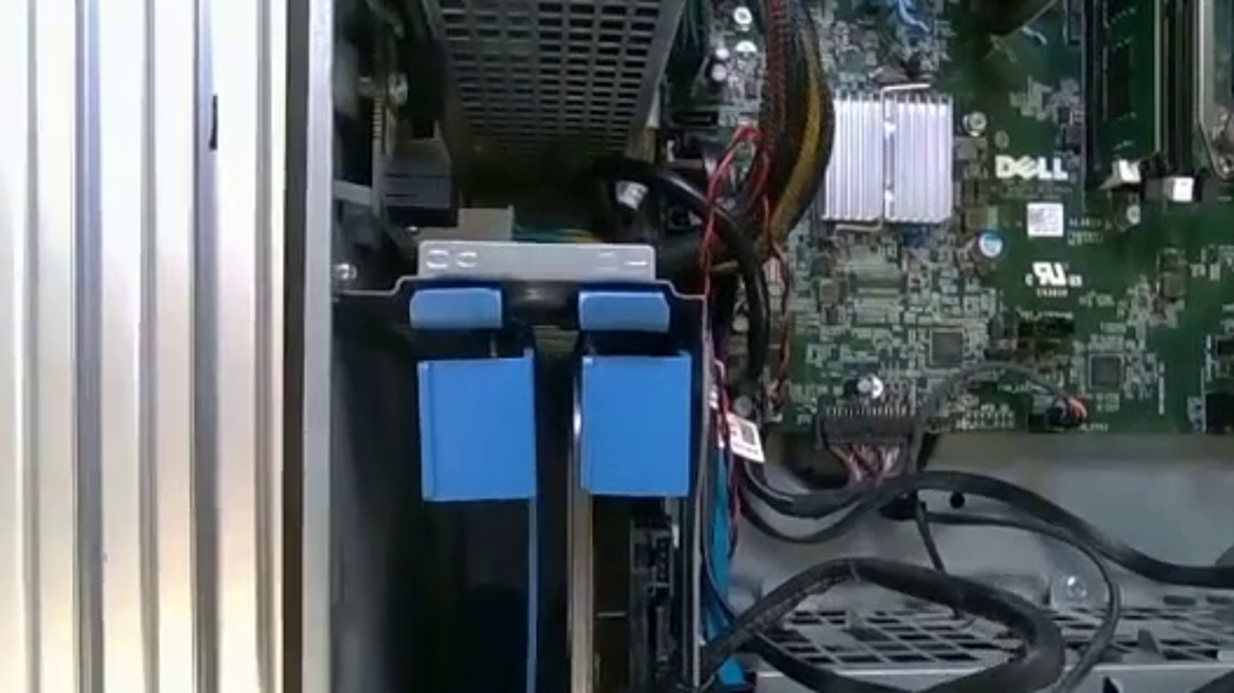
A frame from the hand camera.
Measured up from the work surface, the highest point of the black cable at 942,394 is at 2.3 cm.
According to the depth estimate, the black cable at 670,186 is 23.7 cm from the camera.
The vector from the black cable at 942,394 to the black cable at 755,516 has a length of 7.6 cm.
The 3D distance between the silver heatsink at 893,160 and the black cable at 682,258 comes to 10.8 cm.
